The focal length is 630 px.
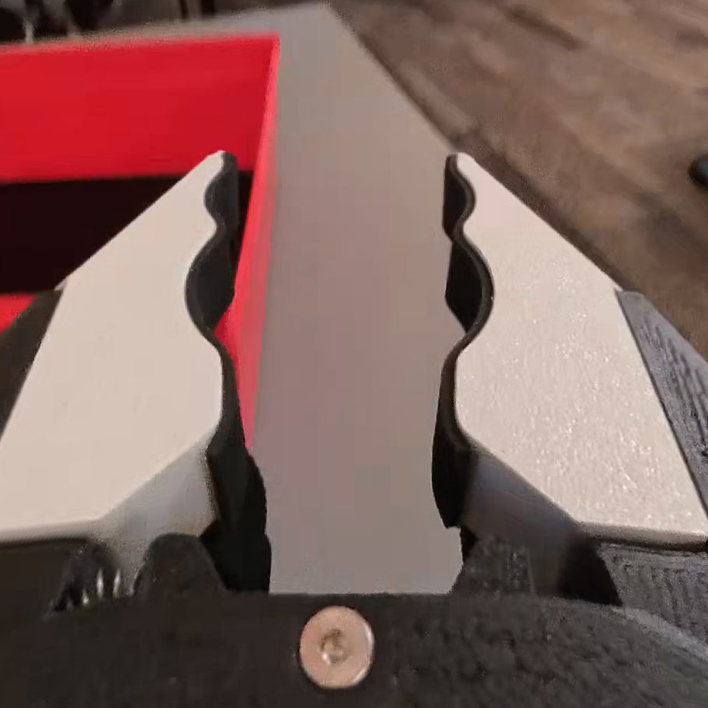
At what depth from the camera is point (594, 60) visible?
2278 millimetres

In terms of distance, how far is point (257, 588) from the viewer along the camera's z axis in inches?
9.72

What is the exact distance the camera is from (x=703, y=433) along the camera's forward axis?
0.251ft

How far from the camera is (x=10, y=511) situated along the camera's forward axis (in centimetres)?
6.9

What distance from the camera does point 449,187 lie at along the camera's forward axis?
0.123 metres

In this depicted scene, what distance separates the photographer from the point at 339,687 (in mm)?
56

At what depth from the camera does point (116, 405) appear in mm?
78

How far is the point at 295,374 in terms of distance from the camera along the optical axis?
0.315m

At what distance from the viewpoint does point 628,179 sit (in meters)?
1.692
